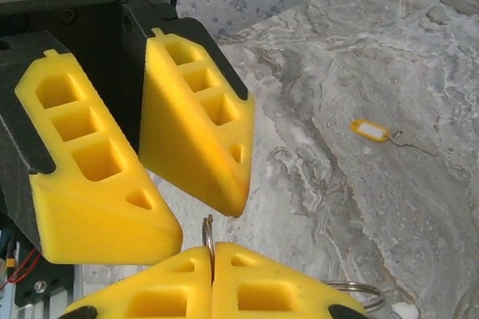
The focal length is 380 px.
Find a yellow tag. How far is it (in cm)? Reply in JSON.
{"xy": [371, 128], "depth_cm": 45.2}
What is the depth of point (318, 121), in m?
0.49
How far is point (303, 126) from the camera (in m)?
0.49
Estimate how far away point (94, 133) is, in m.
0.10
